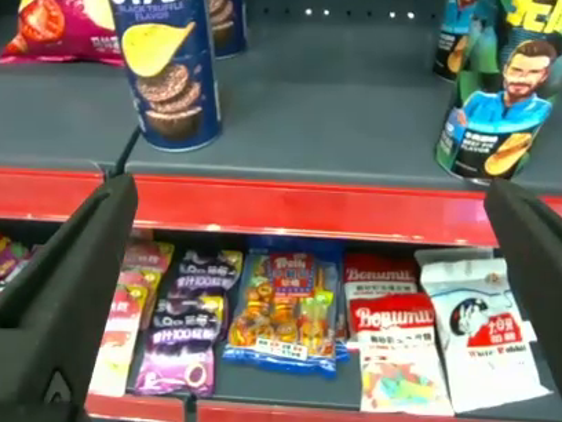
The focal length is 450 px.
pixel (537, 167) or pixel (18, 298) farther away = pixel (537, 167)
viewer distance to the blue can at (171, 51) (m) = 0.301
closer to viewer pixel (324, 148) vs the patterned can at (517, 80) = patterned can at (517, 80)
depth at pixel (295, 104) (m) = 0.405
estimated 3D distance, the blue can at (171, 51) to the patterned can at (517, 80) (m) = 0.218
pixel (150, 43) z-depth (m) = 0.296
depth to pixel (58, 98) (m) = 0.413
